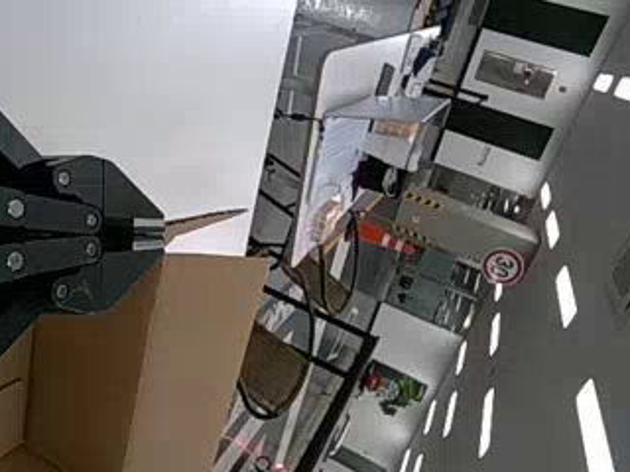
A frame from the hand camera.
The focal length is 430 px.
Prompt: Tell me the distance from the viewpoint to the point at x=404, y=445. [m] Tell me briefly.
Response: Relative to the camera, the point at x=404, y=445 sits at a depth of 9.94 metres.

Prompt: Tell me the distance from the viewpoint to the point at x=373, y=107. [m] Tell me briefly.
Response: Relative to the camera, the point at x=373, y=107 sits at a depth of 1.09 metres.

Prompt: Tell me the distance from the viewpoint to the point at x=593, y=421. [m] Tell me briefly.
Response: Relative to the camera, the point at x=593, y=421 sits at a depth of 3.29 metres.

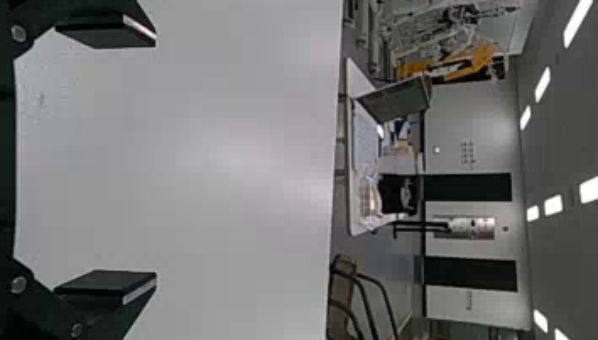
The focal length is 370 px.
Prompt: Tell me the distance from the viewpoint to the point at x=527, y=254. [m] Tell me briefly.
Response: Relative to the camera, the point at x=527, y=254 sits at a depth of 8.01 metres.

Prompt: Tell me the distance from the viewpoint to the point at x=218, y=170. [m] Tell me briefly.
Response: Relative to the camera, the point at x=218, y=170 sits at a depth of 0.36 metres.

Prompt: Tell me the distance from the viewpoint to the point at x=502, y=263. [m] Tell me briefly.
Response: Relative to the camera, the point at x=502, y=263 sits at a depth of 8.25 metres.

